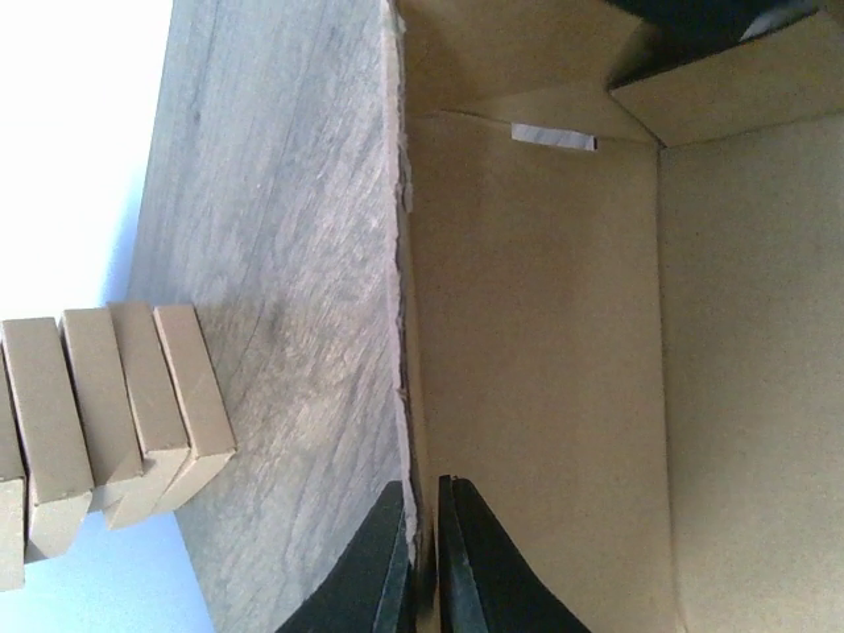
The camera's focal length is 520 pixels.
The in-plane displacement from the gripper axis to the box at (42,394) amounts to 0.259 m to the left and 0.117 m down.
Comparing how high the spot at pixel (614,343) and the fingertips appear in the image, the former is higher.
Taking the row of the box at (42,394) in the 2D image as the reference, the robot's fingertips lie below it.
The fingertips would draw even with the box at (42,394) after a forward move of 0.218 m.
